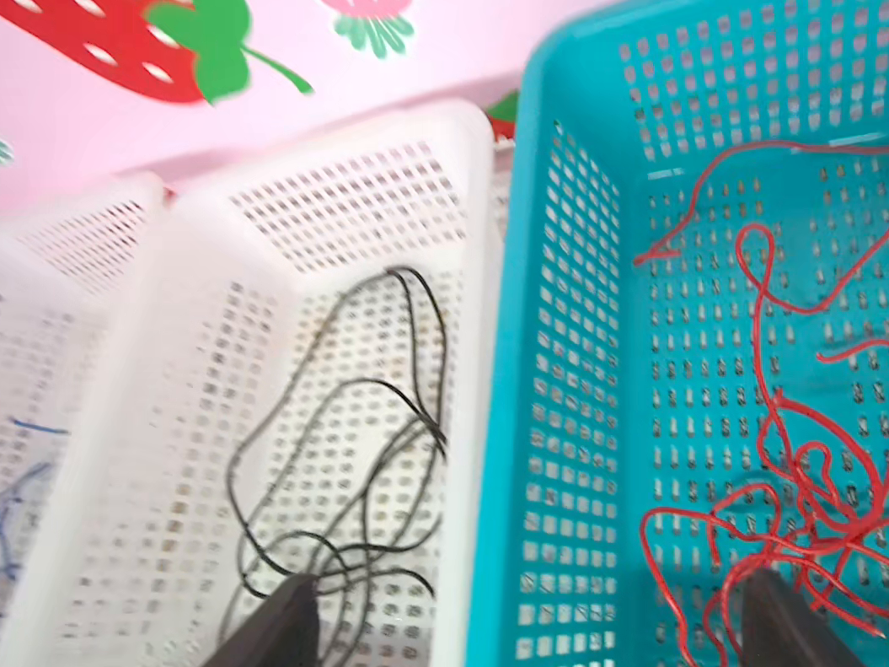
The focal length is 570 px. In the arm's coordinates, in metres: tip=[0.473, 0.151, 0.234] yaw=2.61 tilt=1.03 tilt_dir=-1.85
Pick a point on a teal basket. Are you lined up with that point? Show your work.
Teal basket: pixel (571, 405)
Spot straight below the gripper: (708, 624)
Offset right in the picture ~ -0.044 m
Offset up in the picture ~ 0.087 m
Picture right, in the arm's axes = (cos(yaw), sin(yaw)) = (cos(2.61), sin(2.61)) = (-0.862, 0.507)
Picture up, in the arm's axes = (-sin(yaw), cos(yaw)) = (-0.507, -0.862)
Move = offset right * picture right + offset up * picture up = -0.044 * (-0.862, 0.507) + 0.087 * (-0.507, -0.862) = (-0.006, -0.097) m
Goal = tip + move = (0.473, 0.151) + (-0.006, -0.097) = (0.467, 0.054) m
Distance to move = sqrt((-0.006)**2 + (-0.097)**2) = 0.097 m
Lined up (within 0.02 m)? 0.097 >= 0.02, so no
